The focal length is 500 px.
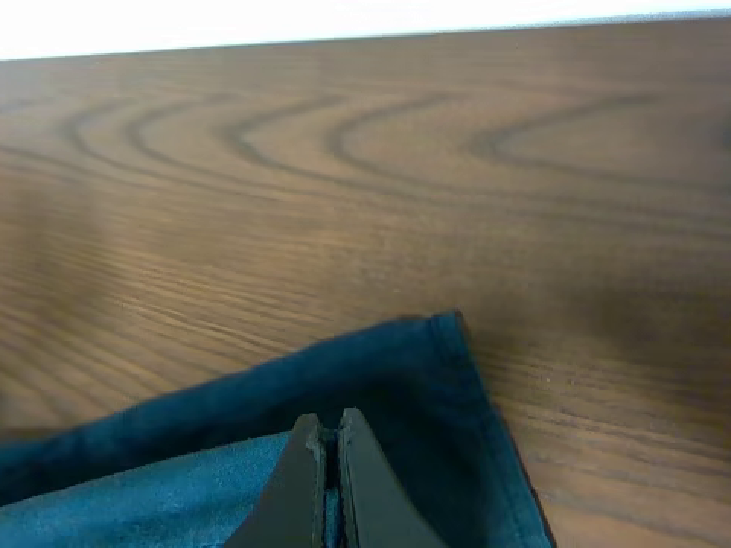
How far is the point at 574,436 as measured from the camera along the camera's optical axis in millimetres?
244

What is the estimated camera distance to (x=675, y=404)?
0.784 ft

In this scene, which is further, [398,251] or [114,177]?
[114,177]

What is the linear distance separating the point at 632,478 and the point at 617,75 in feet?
0.770

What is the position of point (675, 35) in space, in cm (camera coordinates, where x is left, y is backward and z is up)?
(-19.0, -31.5, 14.7)

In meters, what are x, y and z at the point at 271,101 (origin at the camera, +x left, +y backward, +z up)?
(0.076, -0.393, 0.140)

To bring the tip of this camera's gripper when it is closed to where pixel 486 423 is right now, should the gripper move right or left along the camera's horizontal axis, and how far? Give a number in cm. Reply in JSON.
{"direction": "right", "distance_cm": 6.8}

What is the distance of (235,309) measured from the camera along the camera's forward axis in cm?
32.4

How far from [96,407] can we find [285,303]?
151mm

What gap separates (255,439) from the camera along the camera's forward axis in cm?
28.2

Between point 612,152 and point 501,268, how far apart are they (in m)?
0.095

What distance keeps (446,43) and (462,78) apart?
37mm

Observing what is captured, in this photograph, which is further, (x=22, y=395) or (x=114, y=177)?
(x=114, y=177)

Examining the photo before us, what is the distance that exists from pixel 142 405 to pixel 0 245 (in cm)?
24.0

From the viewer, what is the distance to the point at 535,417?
0.252m

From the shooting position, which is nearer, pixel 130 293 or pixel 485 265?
pixel 485 265

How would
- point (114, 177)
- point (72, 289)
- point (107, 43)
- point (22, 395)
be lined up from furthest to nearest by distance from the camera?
point (107, 43)
point (114, 177)
point (72, 289)
point (22, 395)

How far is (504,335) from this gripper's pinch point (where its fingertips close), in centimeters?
19.5

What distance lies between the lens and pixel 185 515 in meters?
0.263

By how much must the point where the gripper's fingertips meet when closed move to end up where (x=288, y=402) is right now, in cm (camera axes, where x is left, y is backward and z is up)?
(3.8, -19.3, -4.1)

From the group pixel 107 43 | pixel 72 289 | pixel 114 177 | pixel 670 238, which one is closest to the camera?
pixel 670 238

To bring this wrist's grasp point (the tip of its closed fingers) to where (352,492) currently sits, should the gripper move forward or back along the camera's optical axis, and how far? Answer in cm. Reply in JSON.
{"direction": "back", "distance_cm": 2.9}

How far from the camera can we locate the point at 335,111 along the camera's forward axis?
36.9 cm

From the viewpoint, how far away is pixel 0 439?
33.6cm

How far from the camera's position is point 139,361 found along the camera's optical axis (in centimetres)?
33.0

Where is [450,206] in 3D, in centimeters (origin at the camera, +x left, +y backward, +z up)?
(-5.2, -31.2, 4.2)

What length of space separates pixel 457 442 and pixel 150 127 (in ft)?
1.194
